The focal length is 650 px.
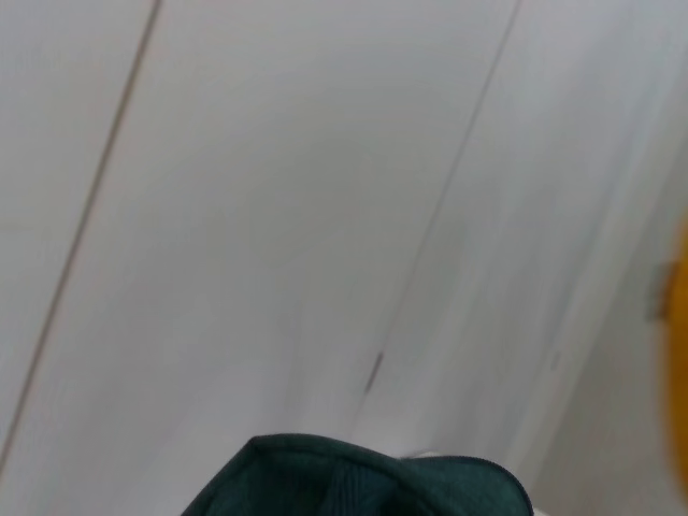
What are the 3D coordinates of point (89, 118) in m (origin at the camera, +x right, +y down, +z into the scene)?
(-0.115, -0.067, 0.308)

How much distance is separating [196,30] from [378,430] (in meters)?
0.51

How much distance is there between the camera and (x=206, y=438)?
47.7 centimetres

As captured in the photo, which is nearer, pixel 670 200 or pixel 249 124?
pixel 249 124

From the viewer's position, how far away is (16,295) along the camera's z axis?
31.3 cm

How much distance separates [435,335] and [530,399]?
1.929 ft

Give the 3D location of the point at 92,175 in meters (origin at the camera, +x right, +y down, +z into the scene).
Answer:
(-0.119, -0.042, 0.321)

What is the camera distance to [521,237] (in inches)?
34.04

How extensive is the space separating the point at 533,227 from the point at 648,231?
0.85 m

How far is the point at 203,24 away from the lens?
1.116 ft

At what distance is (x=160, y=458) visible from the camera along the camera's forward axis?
0.44 metres

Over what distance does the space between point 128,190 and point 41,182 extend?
0.05 meters

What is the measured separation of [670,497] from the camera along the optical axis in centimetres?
150.7

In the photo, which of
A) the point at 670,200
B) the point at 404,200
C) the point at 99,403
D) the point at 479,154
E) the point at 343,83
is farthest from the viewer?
the point at 670,200

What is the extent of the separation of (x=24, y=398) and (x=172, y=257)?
0.11m

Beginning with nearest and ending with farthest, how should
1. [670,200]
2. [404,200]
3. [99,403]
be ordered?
[99,403], [404,200], [670,200]

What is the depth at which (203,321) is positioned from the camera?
1.398 ft

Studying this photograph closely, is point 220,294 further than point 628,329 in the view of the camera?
No

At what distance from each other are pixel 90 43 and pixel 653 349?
155.5cm

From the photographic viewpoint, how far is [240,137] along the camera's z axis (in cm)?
39.1

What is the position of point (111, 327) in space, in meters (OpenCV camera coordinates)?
(-0.126, 0.037, 0.367)

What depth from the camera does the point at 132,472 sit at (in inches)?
16.81

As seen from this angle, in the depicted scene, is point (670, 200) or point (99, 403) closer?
point (99, 403)
